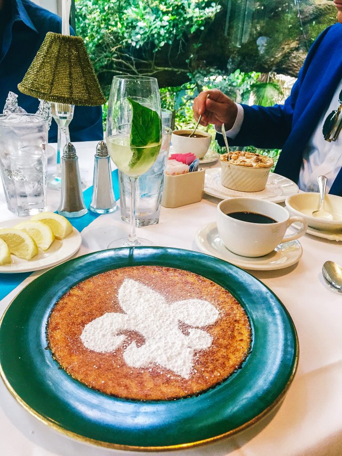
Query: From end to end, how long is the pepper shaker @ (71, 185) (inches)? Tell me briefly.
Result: End to end, the pepper shaker @ (71, 185) spans about 4.2 inches.
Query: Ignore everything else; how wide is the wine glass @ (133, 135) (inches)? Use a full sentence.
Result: From the image, the width of the wine glass @ (133, 135) is estimated at 2.7 inches.
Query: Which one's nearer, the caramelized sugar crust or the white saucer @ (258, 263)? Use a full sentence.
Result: Looking at the caramelized sugar crust and the white saucer @ (258, 263), what sits nearer the lens is the caramelized sugar crust.
